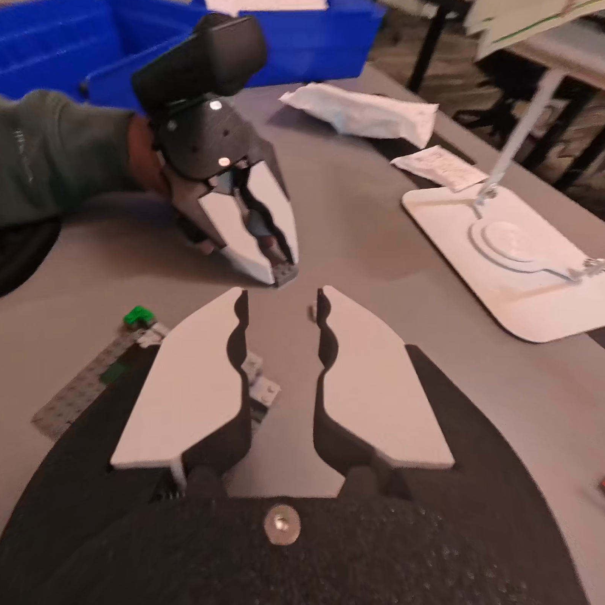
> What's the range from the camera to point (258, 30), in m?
0.164 m
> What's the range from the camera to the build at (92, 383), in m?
0.202 m
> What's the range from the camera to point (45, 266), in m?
0.255 m
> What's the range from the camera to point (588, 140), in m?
2.498 m
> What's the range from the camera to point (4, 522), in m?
0.151 m
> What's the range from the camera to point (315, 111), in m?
0.451 m
